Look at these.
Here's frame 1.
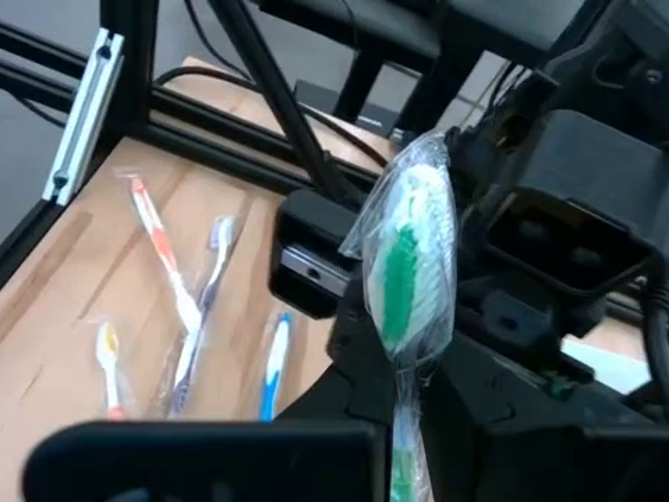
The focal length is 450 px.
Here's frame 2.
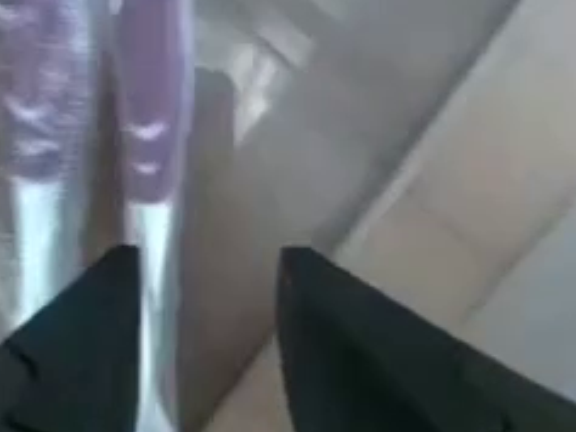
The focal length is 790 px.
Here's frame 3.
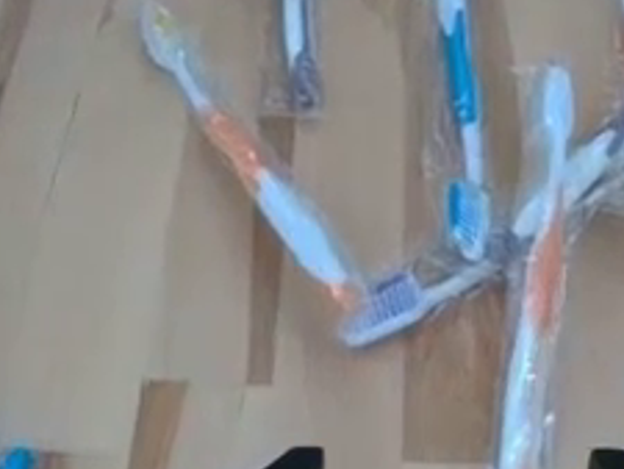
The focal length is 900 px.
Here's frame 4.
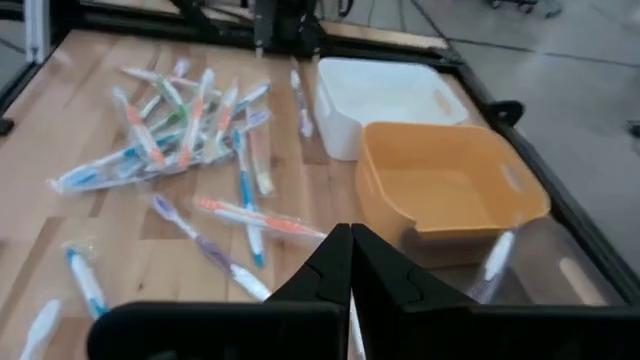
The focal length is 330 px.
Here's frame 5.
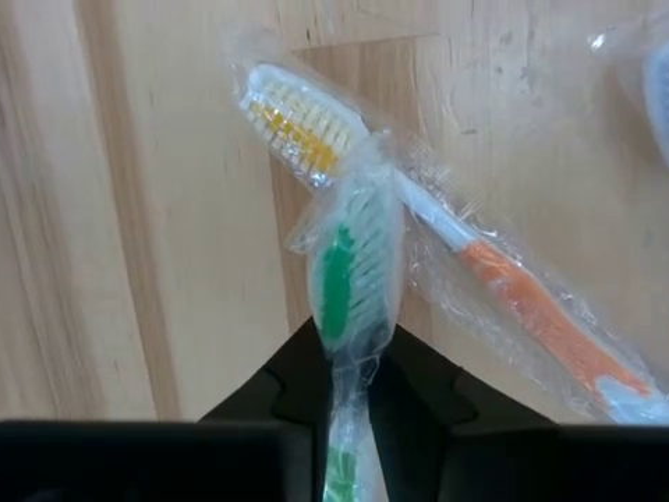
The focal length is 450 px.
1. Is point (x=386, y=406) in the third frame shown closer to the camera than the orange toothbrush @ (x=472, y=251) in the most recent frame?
no
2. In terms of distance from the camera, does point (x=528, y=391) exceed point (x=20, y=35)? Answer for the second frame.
no
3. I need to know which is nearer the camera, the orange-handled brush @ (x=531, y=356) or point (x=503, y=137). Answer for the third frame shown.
the orange-handled brush @ (x=531, y=356)
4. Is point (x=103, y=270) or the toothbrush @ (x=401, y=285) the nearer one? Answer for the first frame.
the toothbrush @ (x=401, y=285)
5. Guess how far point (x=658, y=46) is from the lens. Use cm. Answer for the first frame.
around 14.5cm
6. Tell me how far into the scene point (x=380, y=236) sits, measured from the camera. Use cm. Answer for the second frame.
around 16.0cm
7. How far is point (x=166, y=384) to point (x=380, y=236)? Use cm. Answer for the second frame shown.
around 5.0cm
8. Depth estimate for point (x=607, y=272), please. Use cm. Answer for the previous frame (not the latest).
around 39.5cm
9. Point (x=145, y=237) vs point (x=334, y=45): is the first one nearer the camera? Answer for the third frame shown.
yes
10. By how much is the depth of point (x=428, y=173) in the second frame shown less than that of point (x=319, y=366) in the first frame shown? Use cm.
22.7cm
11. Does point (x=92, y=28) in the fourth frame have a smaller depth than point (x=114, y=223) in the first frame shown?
no
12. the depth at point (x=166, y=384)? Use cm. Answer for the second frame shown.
around 14.7cm
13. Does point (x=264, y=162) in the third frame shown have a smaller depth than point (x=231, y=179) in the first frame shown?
yes
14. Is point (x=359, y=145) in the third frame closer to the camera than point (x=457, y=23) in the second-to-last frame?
yes
